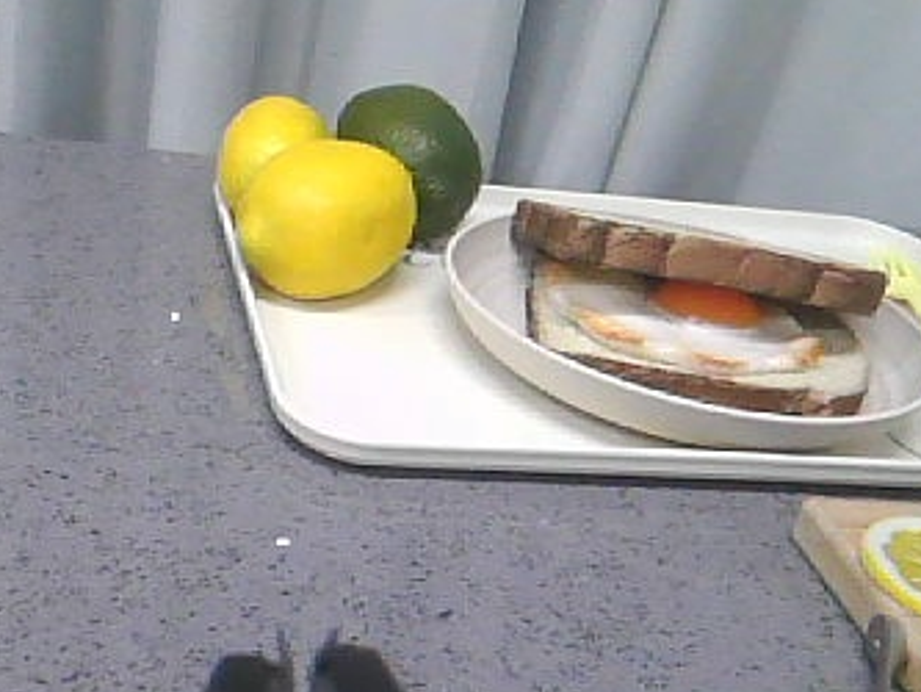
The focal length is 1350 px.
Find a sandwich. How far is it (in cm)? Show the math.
Pixel: (701, 316)
Edges: (529, 281), (862, 348)
Size in the image = √((862 - 529)² + (348 - 281)²) = 340 px
Physical size ≈ 13.4 cm
Distance from the camera = focal length × physical size / size in the image = 1350 × 13.4 / 340 = 53.2 cm
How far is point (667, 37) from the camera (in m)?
0.716
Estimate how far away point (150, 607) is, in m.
0.371
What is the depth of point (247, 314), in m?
0.545
